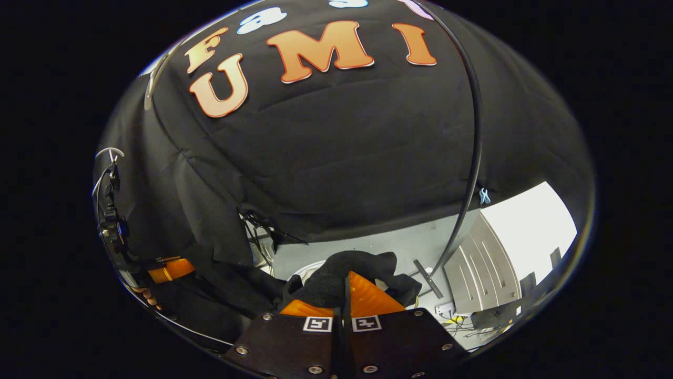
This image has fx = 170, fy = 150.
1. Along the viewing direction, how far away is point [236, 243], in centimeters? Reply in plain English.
The camera sees point [236, 243] at a depth of 91.4 cm.
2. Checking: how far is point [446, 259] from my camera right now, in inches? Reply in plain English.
In camera coordinates, point [446, 259] has a depth of 34.4 in.
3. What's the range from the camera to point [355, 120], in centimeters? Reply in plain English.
The depth of point [355, 120] is 66.7 cm.
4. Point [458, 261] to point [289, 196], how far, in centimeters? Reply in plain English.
The distance of point [458, 261] from point [289, 196] is about 103.4 cm.
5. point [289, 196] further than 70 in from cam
No
